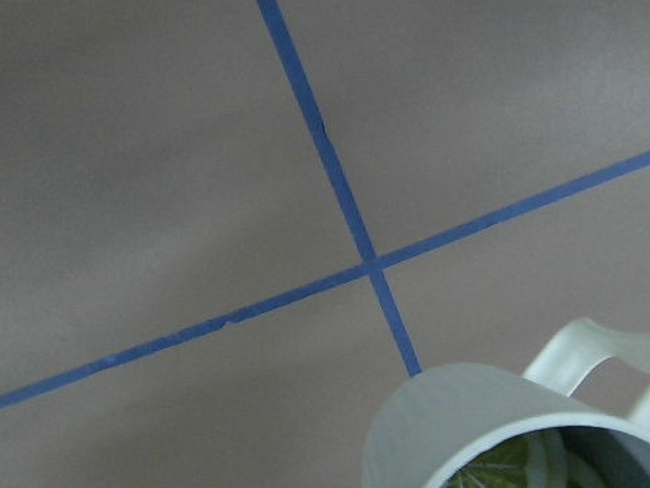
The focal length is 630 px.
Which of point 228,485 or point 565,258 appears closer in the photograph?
point 565,258

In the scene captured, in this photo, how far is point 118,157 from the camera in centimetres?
36.3

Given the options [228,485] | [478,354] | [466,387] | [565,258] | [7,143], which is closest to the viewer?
[466,387]

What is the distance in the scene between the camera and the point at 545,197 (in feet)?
1.31

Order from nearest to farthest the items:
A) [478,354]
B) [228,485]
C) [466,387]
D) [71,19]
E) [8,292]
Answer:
[466,387], [71,19], [8,292], [478,354], [228,485]

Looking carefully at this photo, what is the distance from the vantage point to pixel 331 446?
0.47 meters

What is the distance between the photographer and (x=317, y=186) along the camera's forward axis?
38.2 centimetres

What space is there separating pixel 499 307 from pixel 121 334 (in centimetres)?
25.4

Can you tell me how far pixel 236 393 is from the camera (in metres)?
0.45

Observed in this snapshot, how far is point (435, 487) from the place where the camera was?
0.17 meters

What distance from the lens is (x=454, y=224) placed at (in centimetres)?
40.3

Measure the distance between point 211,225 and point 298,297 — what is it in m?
0.07

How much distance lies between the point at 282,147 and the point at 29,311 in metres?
0.19

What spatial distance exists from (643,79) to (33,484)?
1.621ft

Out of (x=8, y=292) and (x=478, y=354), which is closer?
(x=8, y=292)

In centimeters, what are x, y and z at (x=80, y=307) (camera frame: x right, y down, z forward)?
(-15.4, 4.0, 40.3)

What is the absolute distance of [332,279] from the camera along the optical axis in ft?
1.35

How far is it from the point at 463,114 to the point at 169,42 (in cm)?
17.1

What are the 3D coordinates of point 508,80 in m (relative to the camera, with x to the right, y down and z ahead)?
(0.107, -0.095, 0.364)

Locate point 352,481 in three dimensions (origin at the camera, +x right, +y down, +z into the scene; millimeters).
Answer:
(22, 186, 493)

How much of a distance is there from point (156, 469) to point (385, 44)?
340 mm

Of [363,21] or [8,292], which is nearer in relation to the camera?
[363,21]

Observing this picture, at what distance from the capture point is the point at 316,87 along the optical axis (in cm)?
35.5
